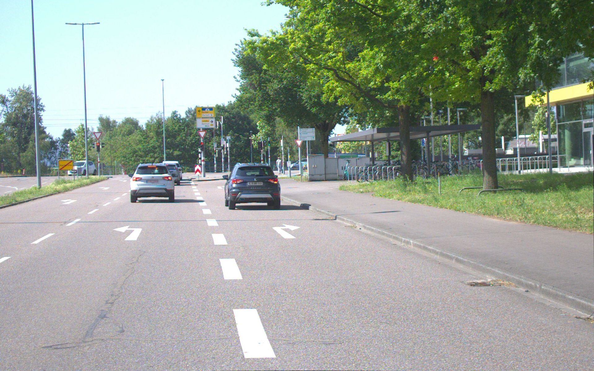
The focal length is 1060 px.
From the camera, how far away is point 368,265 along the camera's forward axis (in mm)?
15936

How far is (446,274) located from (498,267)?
0.74 m

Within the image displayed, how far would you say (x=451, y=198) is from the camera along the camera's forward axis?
30866 mm

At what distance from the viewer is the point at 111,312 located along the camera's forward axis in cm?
1079

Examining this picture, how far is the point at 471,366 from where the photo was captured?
8.05m

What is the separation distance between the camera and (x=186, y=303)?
11773mm

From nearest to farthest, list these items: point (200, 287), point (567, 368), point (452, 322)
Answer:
1. point (567, 368)
2. point (452, 322)
3. point (200, 287)

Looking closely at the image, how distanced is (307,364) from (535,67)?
55.1ft

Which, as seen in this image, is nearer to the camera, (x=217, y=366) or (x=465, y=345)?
(x=217, y=366)

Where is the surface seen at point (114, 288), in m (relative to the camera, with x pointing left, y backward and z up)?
(2.27, -13.31, -1.33)

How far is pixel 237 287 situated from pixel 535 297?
364 centimetres

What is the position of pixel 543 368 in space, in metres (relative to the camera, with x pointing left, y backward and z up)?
(-1.86, -7.93, -1.39)

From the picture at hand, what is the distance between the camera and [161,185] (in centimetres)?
4065

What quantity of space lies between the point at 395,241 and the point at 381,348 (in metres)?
11.5

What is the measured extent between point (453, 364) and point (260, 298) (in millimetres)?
4367

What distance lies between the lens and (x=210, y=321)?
1031cm

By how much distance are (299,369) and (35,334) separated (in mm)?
2850

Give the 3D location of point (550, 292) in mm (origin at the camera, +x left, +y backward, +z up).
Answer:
(-2918, -12090, -1249)

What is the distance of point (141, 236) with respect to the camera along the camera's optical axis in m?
22.2

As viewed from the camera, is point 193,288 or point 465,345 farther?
point 193,288

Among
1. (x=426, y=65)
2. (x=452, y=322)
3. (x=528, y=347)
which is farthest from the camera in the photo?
(x=426, y=65)

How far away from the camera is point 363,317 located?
10.6 m

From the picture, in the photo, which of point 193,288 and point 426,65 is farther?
point 426,65
